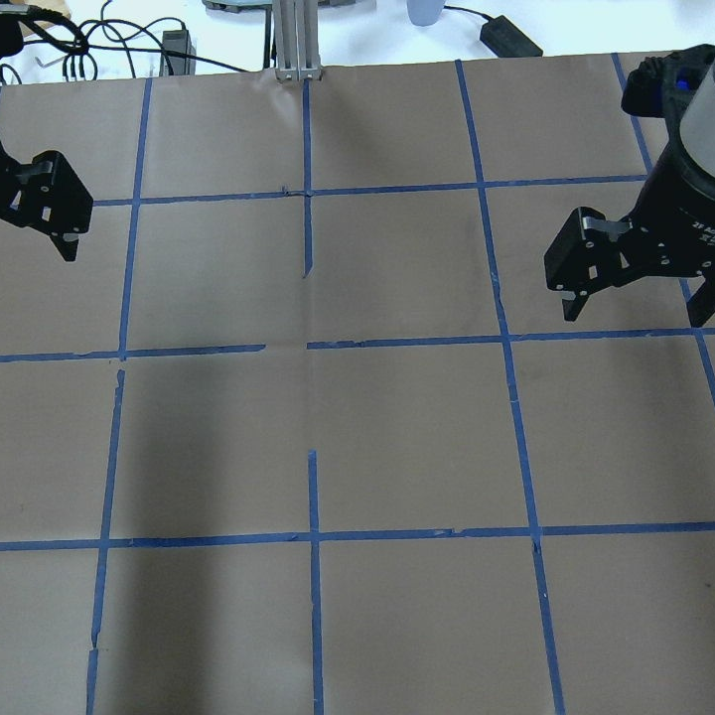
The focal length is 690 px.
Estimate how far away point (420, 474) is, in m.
0.804
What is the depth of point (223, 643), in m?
0.742
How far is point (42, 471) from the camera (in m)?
0.832
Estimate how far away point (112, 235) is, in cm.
97.1
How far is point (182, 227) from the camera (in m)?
0.974
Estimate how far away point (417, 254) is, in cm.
93.2
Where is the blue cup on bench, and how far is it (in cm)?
(423, 13), 119.0 cm
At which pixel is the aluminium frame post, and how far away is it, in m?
(297, 22), 0.973 m
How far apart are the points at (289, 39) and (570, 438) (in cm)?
66.9
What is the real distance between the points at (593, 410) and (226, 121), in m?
0.658
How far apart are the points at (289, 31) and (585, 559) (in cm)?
79.1
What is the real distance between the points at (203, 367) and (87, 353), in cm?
15.5
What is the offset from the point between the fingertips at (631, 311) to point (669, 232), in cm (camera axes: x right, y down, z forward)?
-3.7, -3.7, -12.3
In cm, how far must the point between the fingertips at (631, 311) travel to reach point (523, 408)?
32.3
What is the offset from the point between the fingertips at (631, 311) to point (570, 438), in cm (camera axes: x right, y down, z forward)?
7.0, 13.1, 29.3
